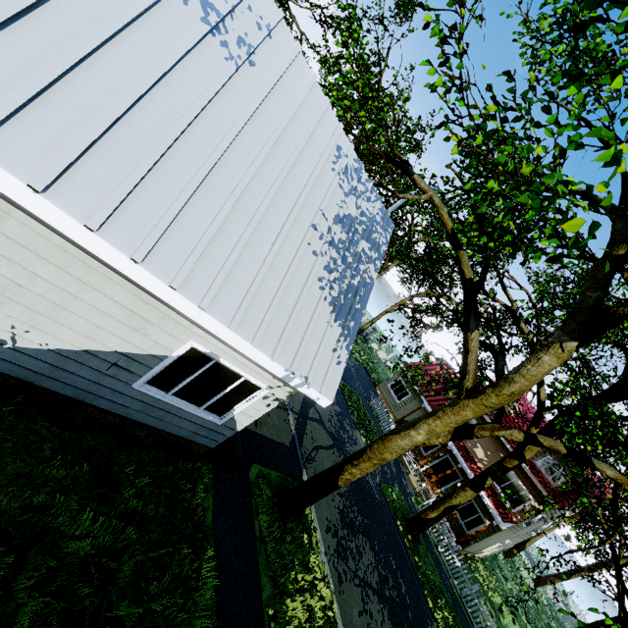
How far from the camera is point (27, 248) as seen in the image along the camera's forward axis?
357cm

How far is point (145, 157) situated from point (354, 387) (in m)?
21.2

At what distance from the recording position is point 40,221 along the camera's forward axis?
343 cm

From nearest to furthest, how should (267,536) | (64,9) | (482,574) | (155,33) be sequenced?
(64,9) → (155,33) → (267,536) → (482,574)

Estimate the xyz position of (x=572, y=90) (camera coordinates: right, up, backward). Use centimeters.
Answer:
(275, 238, -335)

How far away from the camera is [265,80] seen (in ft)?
16.0

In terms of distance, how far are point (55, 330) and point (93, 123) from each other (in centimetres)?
273

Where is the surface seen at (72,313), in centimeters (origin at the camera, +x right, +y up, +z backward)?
(-322, 1, -418)

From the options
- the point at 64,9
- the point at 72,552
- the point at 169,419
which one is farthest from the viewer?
the point at 169,419

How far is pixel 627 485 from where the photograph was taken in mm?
7008

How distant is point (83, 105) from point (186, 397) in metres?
4.53

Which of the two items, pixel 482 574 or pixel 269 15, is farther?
pixel 482 574

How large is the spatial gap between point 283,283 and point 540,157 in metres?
4.60

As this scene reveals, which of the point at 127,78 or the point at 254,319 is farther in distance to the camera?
the point at 254,319

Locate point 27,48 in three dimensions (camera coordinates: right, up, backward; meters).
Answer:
(-2.56, 2.38, -2.81)

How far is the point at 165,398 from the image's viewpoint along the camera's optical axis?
221 inches

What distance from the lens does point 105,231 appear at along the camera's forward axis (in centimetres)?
327

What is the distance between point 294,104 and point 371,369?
1120 inches

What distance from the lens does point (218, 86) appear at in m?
4.21

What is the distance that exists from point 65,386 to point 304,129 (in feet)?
19.0

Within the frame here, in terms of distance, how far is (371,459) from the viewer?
718 centimetres

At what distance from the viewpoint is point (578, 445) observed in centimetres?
955

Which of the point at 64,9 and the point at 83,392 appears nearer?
the point at 64,9
